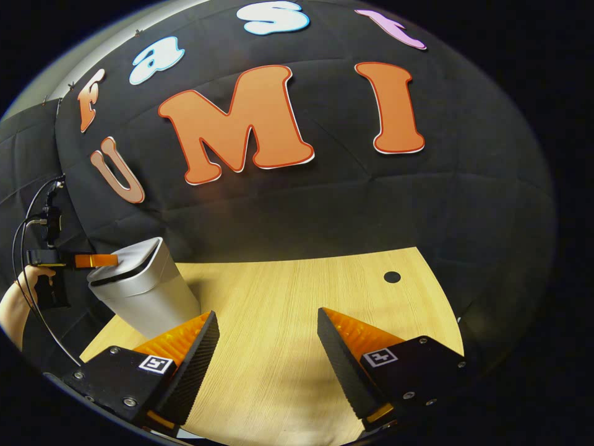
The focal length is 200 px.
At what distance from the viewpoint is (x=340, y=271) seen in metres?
0.63

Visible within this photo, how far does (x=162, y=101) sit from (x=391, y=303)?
0.89 metres

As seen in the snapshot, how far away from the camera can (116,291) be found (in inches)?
10.93

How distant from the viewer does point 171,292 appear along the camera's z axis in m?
0.38

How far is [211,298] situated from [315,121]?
0.66 meters

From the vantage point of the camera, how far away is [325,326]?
131mm

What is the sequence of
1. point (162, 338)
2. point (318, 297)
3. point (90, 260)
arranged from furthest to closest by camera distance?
1. point (318, 297)
2. point (90, 260)
3. point (162, 338)

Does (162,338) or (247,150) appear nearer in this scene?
(162,338)

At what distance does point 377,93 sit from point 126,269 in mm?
718

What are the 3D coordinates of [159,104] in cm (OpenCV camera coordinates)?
(-34.9, -37.9, 36.3)

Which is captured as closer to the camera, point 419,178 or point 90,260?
point 90,260

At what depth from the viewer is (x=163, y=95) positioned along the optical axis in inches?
13.64

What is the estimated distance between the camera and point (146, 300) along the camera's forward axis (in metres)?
0.32

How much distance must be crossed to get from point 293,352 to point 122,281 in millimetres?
427

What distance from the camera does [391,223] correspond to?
59.3cm

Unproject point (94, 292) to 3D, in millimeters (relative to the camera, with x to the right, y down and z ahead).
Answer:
(-448, 182, 252)

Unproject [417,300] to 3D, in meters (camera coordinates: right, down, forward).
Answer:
(0.360, 0.241, 0.465)

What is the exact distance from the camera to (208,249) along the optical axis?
0.68 meters

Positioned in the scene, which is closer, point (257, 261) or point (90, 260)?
point (90, 260)

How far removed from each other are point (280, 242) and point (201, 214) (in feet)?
0.90

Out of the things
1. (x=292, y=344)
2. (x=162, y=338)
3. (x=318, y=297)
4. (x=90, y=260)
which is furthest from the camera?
(x=318, y=297)

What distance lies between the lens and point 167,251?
1.420 feet

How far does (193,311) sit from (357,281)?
49.7cm
